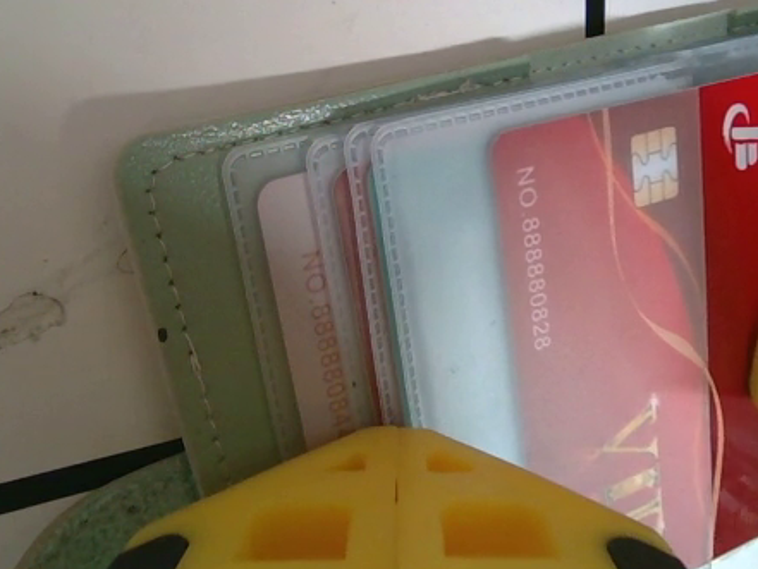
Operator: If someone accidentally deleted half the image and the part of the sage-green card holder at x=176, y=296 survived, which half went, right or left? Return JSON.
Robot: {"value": "right"}
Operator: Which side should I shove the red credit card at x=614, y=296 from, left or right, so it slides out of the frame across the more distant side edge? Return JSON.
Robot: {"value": "right"}
